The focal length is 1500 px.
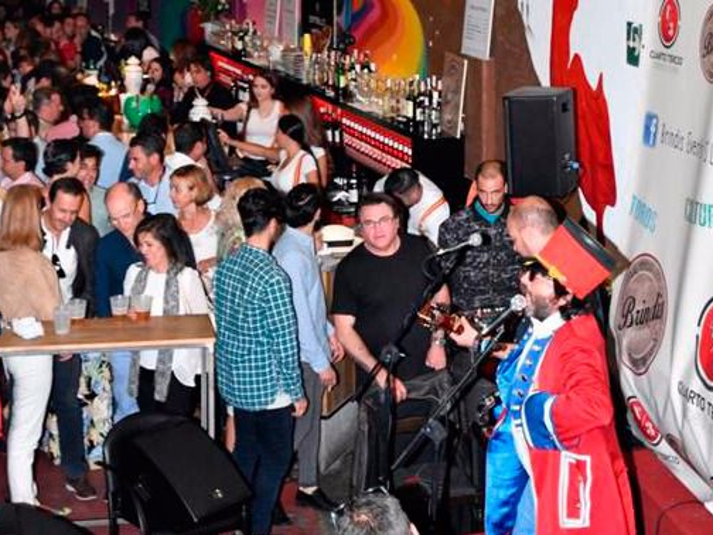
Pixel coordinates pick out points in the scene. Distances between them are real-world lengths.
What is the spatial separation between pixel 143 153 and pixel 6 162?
653mm

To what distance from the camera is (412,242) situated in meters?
5.82

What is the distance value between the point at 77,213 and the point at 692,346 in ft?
8.61

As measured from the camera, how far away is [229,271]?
17.8 ft

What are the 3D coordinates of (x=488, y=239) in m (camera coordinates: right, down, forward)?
(0.43, -0.09, 4.86)

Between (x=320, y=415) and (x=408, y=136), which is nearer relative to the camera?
(x=320, y=415)

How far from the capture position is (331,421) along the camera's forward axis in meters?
6.25

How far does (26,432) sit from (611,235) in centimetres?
255

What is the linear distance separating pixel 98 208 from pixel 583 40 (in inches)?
93.6

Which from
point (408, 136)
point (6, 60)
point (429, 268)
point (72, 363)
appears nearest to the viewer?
point (429, 268)

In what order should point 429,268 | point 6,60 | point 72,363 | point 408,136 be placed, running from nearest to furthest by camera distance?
point 429,268 → point 72,363 → point 408,136 → point 6,60

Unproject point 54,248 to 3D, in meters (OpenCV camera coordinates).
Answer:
(-1.27, -0.08, 6.33)

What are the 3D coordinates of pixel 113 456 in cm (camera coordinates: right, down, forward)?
(-83, 64, 512)

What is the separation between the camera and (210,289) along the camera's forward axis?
6.52m

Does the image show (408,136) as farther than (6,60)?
No

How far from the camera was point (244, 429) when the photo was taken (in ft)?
18.4

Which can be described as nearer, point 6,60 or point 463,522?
point 463,522

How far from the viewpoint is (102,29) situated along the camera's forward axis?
17083 millimetres

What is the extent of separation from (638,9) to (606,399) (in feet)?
7.02

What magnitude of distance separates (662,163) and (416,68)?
4338mm

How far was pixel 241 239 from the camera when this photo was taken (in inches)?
244

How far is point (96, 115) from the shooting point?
8206 millimetres

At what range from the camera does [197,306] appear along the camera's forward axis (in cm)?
604
